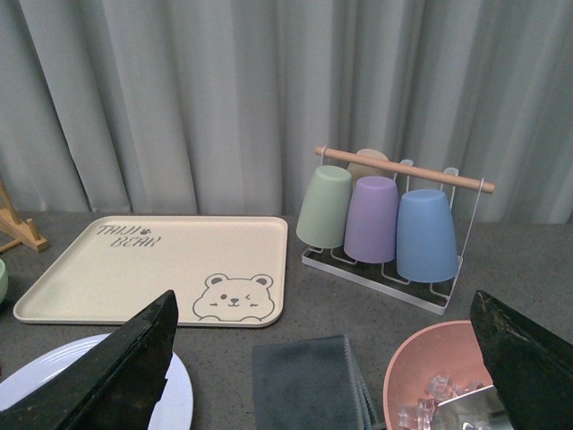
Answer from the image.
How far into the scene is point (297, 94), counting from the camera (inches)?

roughly 24.8 inches

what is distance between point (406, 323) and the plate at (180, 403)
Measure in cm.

roughly 29.6 centimeters

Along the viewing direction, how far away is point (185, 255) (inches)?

roughly 24.2 inches

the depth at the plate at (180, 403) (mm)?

roughly 357 millimeters

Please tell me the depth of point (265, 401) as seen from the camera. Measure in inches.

roughly 14.9 inches

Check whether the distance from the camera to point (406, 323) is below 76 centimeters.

yes

